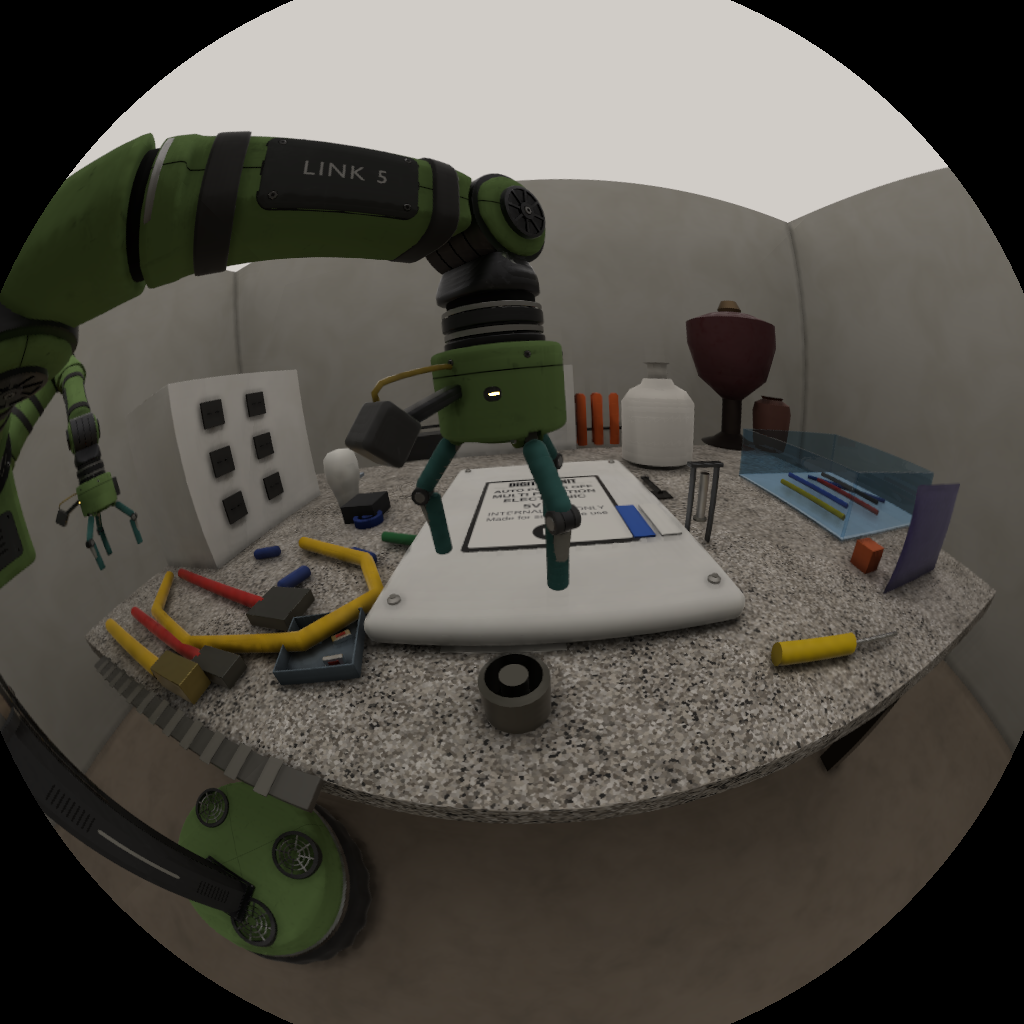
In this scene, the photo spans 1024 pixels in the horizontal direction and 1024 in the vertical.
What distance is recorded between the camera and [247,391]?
72.4 centimetres

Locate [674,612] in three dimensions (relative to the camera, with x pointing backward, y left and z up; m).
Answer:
(-0.364, -0.198, -0.123)

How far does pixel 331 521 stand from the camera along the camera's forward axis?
0.859 m

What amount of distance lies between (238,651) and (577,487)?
76.4 cm

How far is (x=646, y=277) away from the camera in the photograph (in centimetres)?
154.1

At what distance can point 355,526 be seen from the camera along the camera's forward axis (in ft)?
2.604

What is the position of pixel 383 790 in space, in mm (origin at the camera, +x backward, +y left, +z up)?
(-216, 117, -254)

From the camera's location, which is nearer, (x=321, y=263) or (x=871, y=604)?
(x=871, y=604)

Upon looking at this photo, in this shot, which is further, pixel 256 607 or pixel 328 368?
pixel 328 368

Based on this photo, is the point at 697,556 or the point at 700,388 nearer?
the point at 697,556

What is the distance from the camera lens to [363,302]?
5.449 feet

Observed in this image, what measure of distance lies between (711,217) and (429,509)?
2.578 metres

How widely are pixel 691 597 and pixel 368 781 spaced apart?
0.418 m

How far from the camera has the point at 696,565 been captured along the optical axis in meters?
0.436

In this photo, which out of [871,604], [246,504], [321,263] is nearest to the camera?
[871,604]

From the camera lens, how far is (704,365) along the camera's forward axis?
3.944 ft

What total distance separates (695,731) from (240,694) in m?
0.545

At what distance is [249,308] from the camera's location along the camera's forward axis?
1622 mm

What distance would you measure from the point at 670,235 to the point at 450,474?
6.508ft

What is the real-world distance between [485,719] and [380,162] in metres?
0.426

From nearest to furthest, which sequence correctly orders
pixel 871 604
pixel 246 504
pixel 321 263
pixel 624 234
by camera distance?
pixel 871 604
pixel 246 504
pixel 624 234
pixel 321 263

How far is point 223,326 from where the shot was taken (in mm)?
1537

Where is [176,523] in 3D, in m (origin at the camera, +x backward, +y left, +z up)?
(-0.576, 0.896, -0.031)
